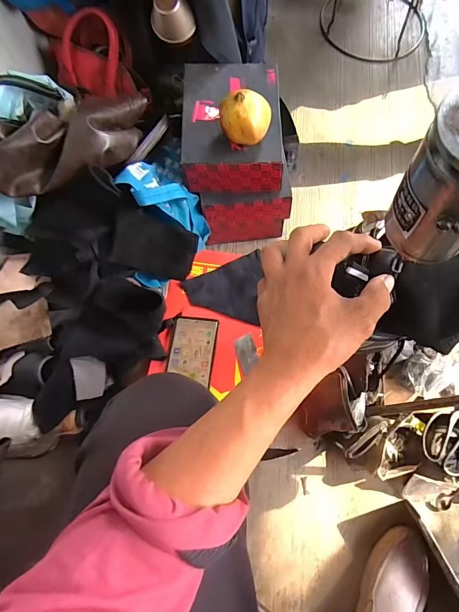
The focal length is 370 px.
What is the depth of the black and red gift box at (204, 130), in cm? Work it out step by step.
Endpoints: (232, 64), (232, 193)
Real size ≈ 22.6 cm
Size in pixels = 193 - 64 = 129 px
Distance from the camera = focal length · real size / size in pixels = 370 · 22.6 / 129 = 64.8 cm
